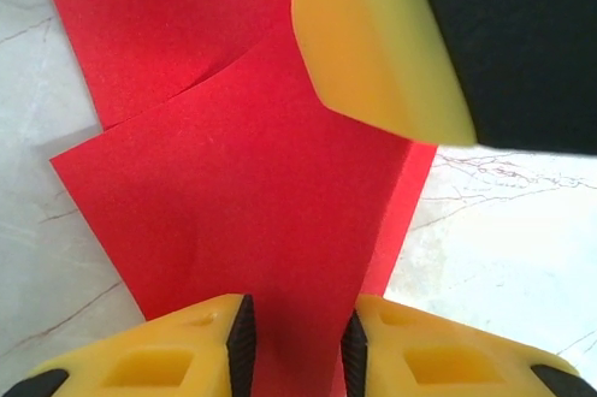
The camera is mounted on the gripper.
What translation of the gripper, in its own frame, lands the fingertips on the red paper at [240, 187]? Left 11 mm, up 23 mm, forward 11 mm
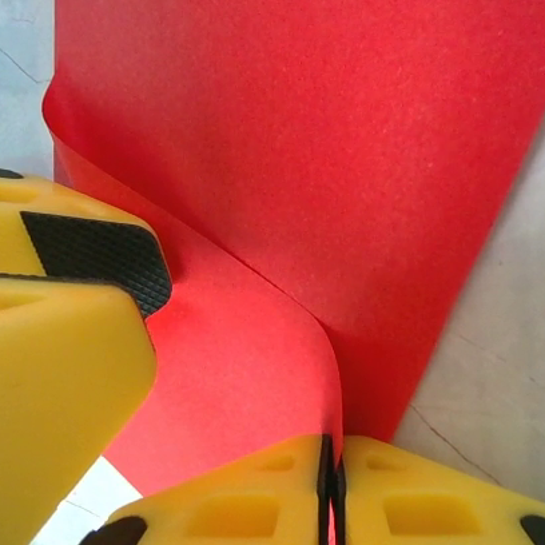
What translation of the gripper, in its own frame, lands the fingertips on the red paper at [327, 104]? Left 1 mm, up 60 mm, forward 7 mm
